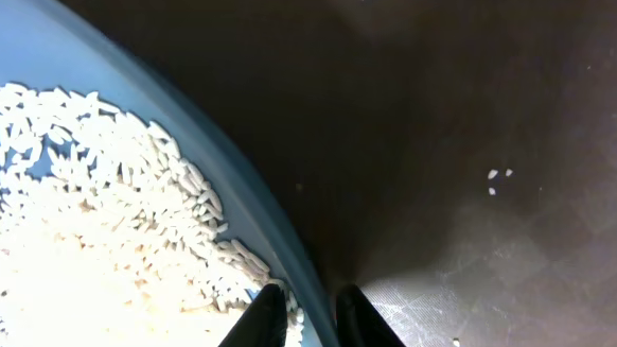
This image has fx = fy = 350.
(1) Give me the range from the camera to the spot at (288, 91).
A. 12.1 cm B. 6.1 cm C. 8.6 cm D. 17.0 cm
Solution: C. 8.6 cm
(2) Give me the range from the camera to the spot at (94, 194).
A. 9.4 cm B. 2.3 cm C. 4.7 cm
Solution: A. 9.4 cm
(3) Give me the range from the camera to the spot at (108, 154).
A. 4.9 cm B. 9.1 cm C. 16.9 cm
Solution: B. 9.1 cm
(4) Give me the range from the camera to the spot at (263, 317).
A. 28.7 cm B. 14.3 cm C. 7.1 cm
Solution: C. 7.1 cm
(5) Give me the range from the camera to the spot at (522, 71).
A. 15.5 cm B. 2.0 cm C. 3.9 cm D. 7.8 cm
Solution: D. 7.8 cm
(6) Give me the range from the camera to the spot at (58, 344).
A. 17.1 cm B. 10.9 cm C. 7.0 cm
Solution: B. 10.9 cm
